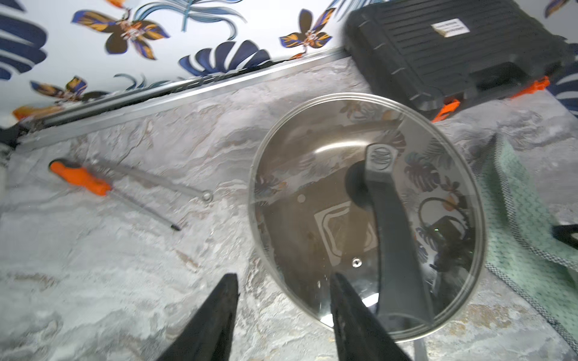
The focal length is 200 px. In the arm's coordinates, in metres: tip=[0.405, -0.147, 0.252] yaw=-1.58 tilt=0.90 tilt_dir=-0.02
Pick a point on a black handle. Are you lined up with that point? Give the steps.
Black handle: at (404, 295)
Going straight down, the gripper lands at: (282, 275)
Error right in the picture ≈ 0.092 m
Error up in the picture ≈ -0.010 m
Picture right, in the arm's axes = (cos(yaw), sin(yaw)) = (cos(-1.58), sin(-1.58)) = (-0.009, -1.000)
Picture up, in the arm's axes = (-sin(yaw), cos(yaw)) = (1.000, -0.009)
Move = error right × picture right + error up × picture up = 0.092 × (-0.009, -1.000) + (-0.010) × (1.000, -0.009) = (-0.011, -0.092) m
Goal = tip + move = (0.405, -0.147) + (-0.011, -0.092) = (0.394, -0.239) m
Distance to move = √((-0.011)² + (-0.092)²) = 0.093 m
Lined up (within 0.02 m)? 0.093 ≥ 0.02, so no
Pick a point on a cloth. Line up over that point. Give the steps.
Cloth: at (512, 226)
Going straight down, the gripper lands at: (282, 275)
Error right in the picture ≈ 0.370 m
Error up in the picture ≈ 0.065 m
Picture right, in the arm's axes = (cos(yaw), sin(yaw)) = (cos(-1.58), sin(-1.58)) = (-0.009, -1.000)
Picture up, in the arm's axes = (-sin(yaw), cos(yaw)) = (1.000, -0.009)
Move = error right × picture right + error up × picture up = 0.370 × (-0.009, -1.000) + 0.065 × (1.000, -0.009) = (0.062, -0.371) m
Goal = tip + move = (0.405, -0.147) + (0.062, -0.371) = (0.467, -0.518) m
Distance to move = √(0.062² + (-0.371)²) = 0.376 m
Lined up before moving (within 0.02 m)? 0.376 ≥ 0.02, so no
